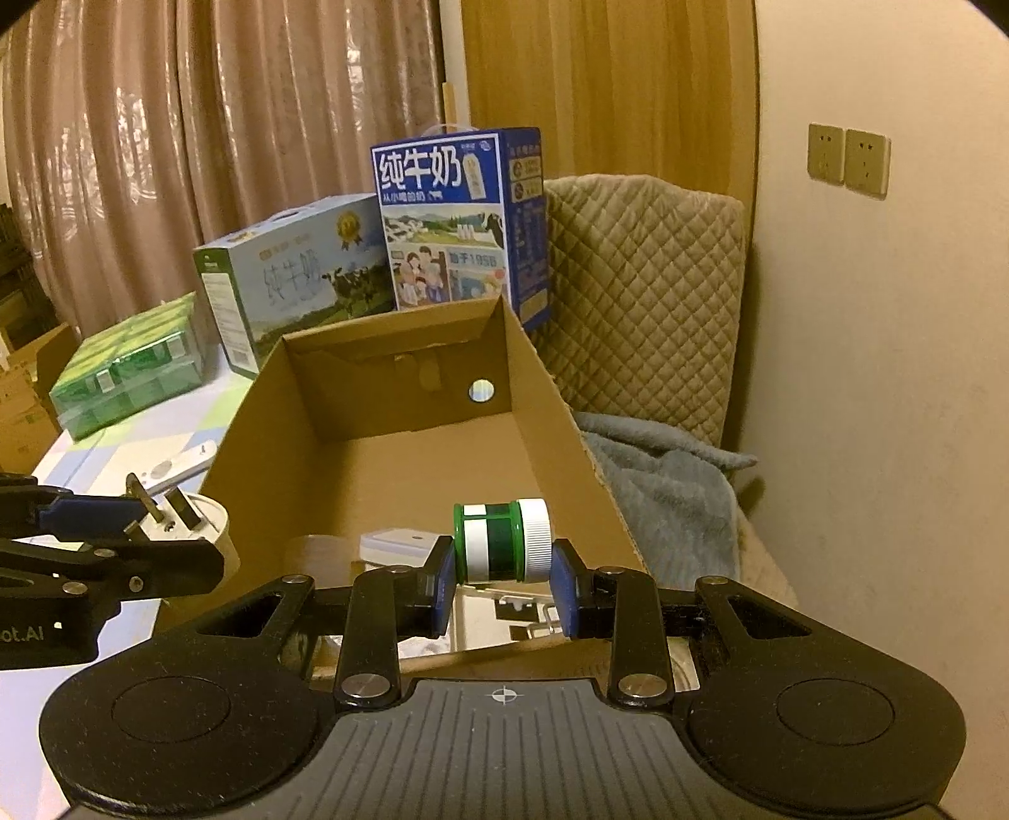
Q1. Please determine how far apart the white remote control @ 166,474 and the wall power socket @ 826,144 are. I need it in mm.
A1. 973 millimetres.

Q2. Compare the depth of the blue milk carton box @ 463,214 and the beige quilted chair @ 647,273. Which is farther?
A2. The beige quilted chair.

